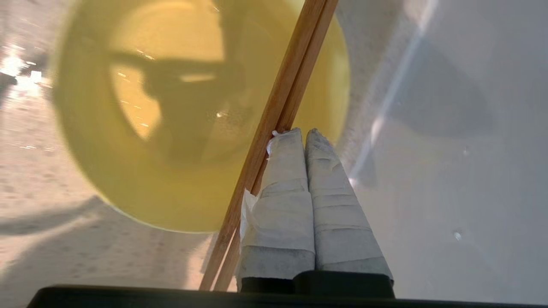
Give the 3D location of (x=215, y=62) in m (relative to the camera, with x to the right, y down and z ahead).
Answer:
(-0.032, -0.050, 0.148)

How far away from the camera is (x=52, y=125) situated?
0.134m

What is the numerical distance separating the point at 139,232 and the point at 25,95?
9.5 cm

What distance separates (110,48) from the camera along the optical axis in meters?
0.126

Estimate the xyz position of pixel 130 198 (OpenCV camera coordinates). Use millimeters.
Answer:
(-65, 19, 123)

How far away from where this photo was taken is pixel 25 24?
0.114m

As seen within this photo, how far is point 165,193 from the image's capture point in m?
0.140

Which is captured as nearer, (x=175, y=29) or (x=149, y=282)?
(x=175, y=29)

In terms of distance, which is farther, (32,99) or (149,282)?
(149,282)

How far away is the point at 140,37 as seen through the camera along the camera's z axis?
0.426 feet

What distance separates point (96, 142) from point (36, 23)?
2.16 inches

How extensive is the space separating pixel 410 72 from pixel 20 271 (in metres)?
0.257

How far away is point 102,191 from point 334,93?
122 millimetres

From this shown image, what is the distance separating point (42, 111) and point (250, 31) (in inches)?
4.28

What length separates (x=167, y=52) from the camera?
13.7cm

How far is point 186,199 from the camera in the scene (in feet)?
0.480

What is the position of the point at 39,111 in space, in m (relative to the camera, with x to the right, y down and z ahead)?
(-0.112, -0.021, 0.130)

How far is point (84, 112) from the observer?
0.120m

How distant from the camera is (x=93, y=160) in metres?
0.116

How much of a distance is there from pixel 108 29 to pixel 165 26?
25 mm
